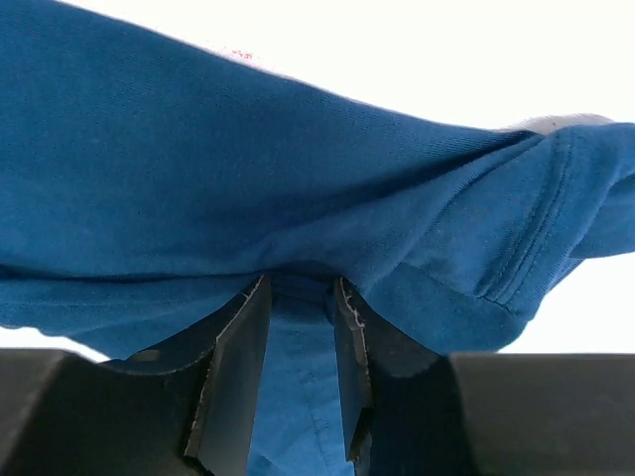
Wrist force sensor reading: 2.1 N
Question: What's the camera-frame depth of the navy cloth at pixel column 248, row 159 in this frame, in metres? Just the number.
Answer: 0.122

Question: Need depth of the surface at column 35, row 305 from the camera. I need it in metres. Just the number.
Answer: 0.139

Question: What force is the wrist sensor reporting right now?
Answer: 2.1 N

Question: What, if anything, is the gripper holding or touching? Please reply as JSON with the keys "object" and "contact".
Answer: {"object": "blue fabric", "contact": "fingertips appear to be at a fold of the fabric"}

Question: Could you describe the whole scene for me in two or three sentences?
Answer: A piece of blue fabric with folds and a stitched seam is spread across a plain, pale surface. Two dark gripper fingers reach in from the bottom of the view, with their tips close together at a fold in the material.

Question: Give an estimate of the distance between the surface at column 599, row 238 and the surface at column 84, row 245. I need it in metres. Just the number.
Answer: 0.183

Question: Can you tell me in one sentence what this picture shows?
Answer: A dark two-fingered gripper is positioned over a rumpled piece of blue fabric lying on a white surface.

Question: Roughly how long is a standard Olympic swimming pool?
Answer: 50 metres

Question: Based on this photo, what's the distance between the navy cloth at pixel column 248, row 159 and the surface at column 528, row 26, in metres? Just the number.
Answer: 0.096

